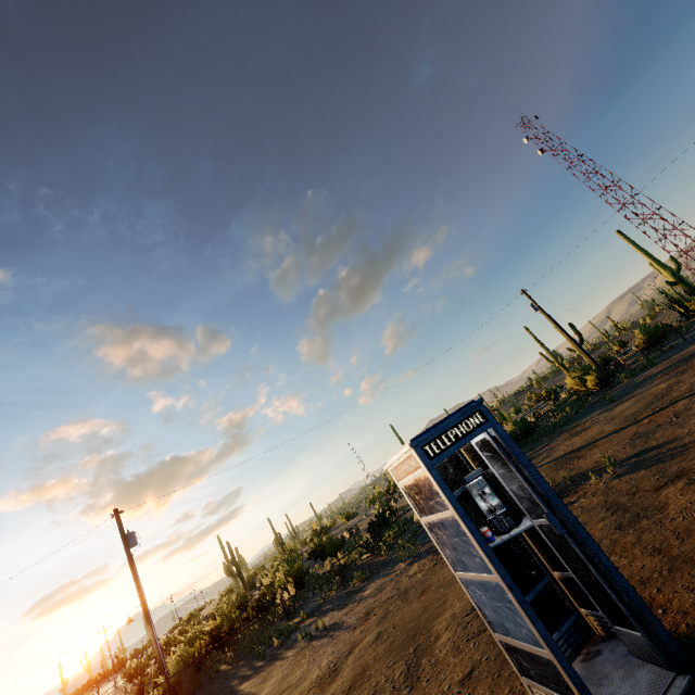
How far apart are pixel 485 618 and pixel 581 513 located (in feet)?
16.2

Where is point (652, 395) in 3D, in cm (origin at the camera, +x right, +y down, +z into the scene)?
(1122, 178, 1280)

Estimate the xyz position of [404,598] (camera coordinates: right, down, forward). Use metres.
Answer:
(1.46, 6.44, 8.91)

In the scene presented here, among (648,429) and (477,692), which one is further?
(648,429)

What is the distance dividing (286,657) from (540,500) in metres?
11.0

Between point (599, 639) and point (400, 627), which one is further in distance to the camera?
point (400, 627)

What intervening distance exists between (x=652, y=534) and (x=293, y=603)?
15.7m

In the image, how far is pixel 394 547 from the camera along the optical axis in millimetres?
16234

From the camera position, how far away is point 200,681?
13.3m

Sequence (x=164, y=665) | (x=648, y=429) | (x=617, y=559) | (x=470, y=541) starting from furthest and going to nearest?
(x=164, y=665)
(x=648, y=429)
(x=617, y=559)
(x=470, y=541)

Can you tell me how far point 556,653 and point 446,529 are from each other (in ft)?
3.73

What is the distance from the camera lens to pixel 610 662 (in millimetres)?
3197

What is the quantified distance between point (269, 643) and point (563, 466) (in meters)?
12.1

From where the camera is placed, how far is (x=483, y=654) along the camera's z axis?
4.77 m

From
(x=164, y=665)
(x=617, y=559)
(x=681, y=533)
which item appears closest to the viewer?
(x=681, y=533)

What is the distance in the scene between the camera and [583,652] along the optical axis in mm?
3512

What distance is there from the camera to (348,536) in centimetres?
3178

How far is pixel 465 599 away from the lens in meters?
6.69

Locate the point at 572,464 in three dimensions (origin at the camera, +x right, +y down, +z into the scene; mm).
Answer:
(7016, 3635, 10820)

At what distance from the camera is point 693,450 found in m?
6.62

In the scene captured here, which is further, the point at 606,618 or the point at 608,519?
the point at 608,519

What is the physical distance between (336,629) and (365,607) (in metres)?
0.99

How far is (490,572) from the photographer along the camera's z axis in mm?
3051
